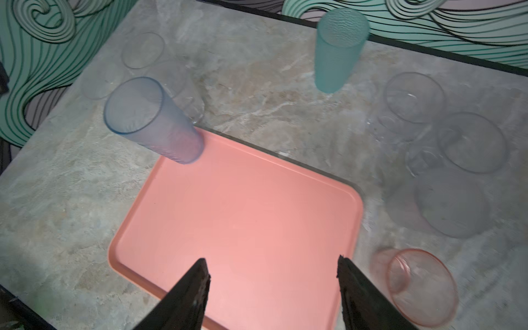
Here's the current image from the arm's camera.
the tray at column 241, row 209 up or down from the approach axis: down
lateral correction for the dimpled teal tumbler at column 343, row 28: right
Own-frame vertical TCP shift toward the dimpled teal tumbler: up
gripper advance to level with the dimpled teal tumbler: 29.7 cm
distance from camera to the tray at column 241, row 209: 33.0 cm
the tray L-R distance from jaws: left 4.9 cm
